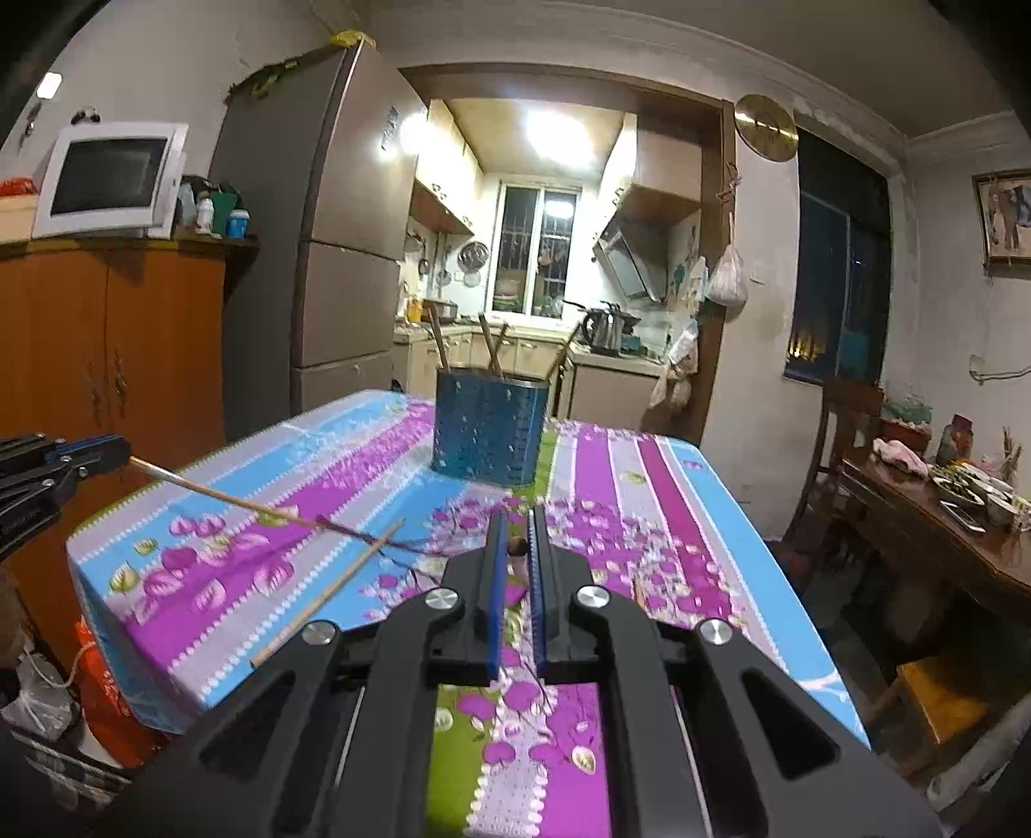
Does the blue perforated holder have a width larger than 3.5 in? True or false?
true
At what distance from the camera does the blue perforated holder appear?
approx. 19.7 in
